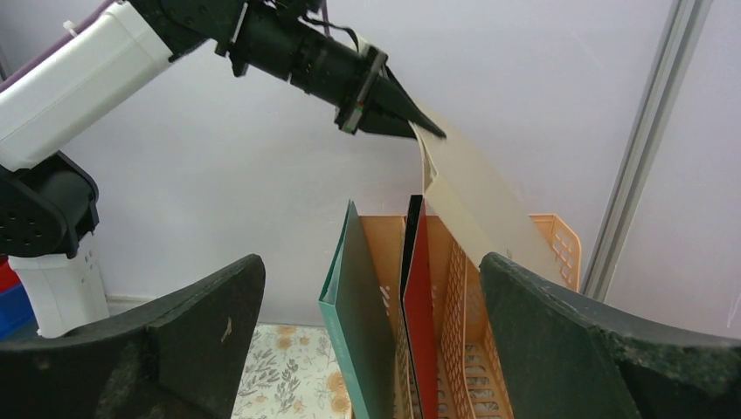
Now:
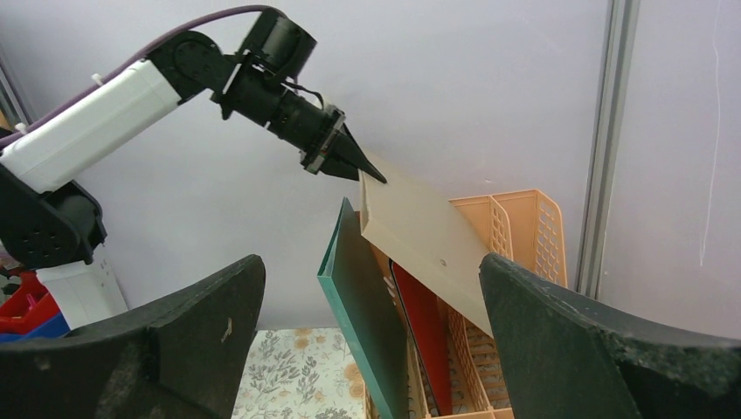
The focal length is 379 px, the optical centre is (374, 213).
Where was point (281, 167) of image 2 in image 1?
[284, 152]
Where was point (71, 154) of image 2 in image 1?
[42, 126]
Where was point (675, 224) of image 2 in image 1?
[704, 277]
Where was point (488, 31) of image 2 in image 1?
[531, 38]
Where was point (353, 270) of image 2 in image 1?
[355, 287]
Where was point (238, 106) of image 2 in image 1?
moved
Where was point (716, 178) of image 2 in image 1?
out of view
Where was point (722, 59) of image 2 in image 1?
out of view
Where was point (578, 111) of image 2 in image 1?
[610, 137]
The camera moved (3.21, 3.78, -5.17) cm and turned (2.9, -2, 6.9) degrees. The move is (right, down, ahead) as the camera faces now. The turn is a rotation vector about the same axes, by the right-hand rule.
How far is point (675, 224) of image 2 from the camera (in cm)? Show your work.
Match in image 1: (704, 277)
Lens distortion: small
Without the rotation = (704, 277) rotated by (-2.9, 2, -6.9) degrees = (737, 257)
Shift in x = 737 − 675 = 62 px
Pixels from centre = 737 − 374 = 363 px
Depth = (focal length × move right − pixels from centre × move ahead) ÷ shift = (379 × 3.21 − 363 × (-5.17)) ÷ 62 = (1216.59 − (-1876.71)) ÷ 62 = 3093.3 ÷ 62 = 49.9 cm
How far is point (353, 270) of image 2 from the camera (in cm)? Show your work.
Match in image 1: (355, 287)
Lens distortion: small
Without the rotation = (355, 287) rotated by (-2.9, 2, -6.9) degrees = (378, 308)
Shift in y = 308 − 270 = 38 px
Pixels from centre = 308 − 213 = 95 px
Depth = (focal length × move down − pixels from centre × move ahead) ÷ shift = (379 × 3.78 − 95 × (-5.17)) ÷ 38 = (1432.62 − (-491.15)) ÷ 38 = 1923.77 ÷ 38 = 50.6 cm
